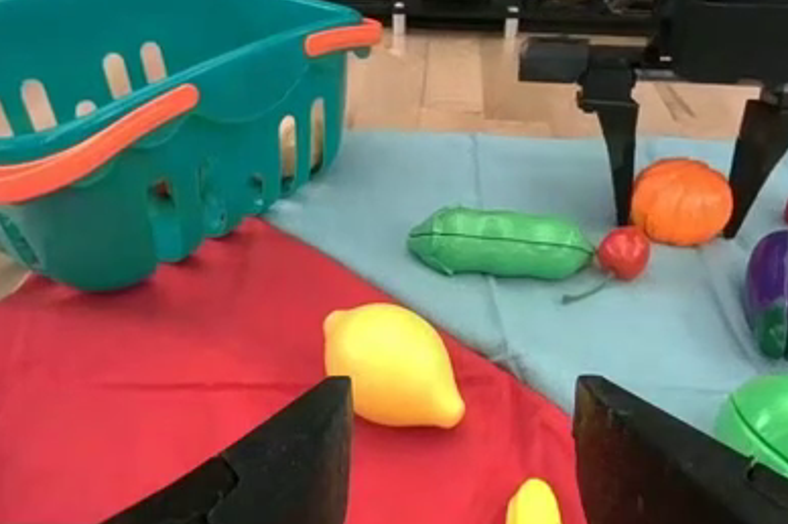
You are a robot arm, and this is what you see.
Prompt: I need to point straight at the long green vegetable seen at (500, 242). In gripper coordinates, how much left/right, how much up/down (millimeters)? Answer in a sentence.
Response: Aligning the claw with the long green vegetable seen at (500, 242) in the gripper's own frame takes 34 millimeters right and 29 millimeters down.

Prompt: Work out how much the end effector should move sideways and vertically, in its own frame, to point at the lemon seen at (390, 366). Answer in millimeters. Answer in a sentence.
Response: The sideways and vertical offset from the gripper's axis to the lemon seen at (390, 366) is 16 millimeters left and 49 millimeters down.

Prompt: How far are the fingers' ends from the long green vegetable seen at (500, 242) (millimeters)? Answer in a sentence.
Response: Measured from the fingertips, the long green vegetable seen at (500, 242) is 211 millimeters away.

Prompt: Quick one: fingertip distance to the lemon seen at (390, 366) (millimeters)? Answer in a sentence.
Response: The gap between the jaw tips and the lemon seen at (390, 366) is about 125 millimeters.

